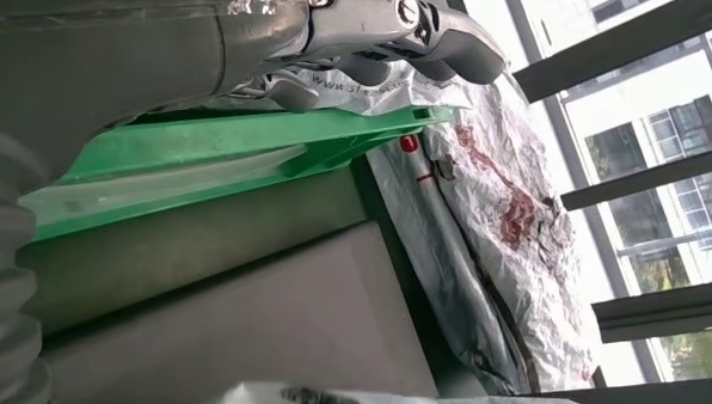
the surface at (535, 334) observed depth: 483mm
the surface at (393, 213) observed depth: 490mm
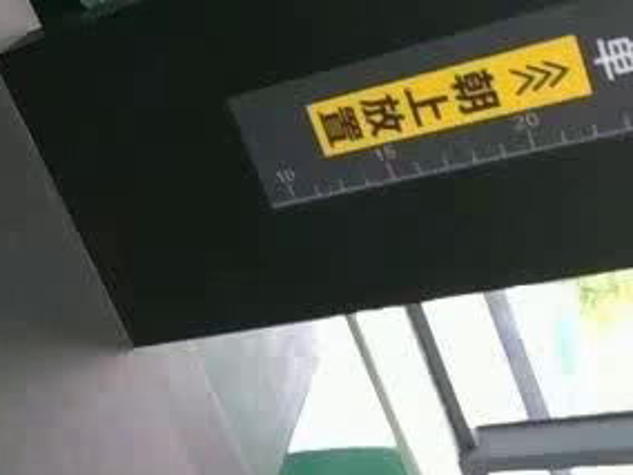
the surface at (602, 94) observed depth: 349mm
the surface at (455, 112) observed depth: 363mm
